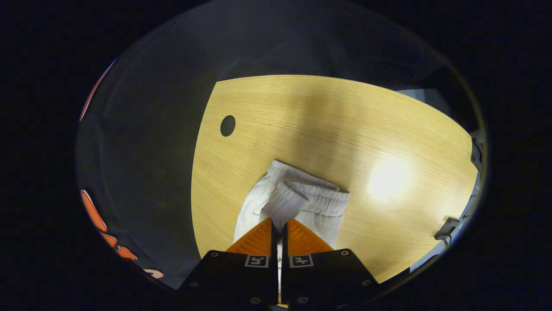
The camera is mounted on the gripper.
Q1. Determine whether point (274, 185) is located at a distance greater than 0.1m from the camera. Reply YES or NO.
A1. YES

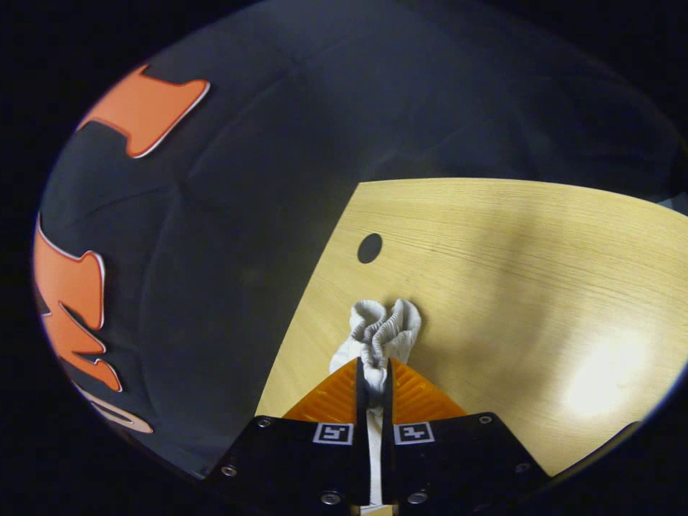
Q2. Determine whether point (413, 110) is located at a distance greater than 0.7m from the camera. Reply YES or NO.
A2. NO

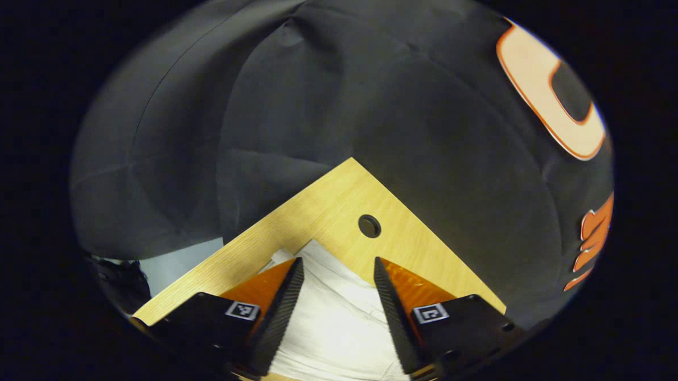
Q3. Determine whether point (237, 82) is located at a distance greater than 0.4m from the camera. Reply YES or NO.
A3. NO

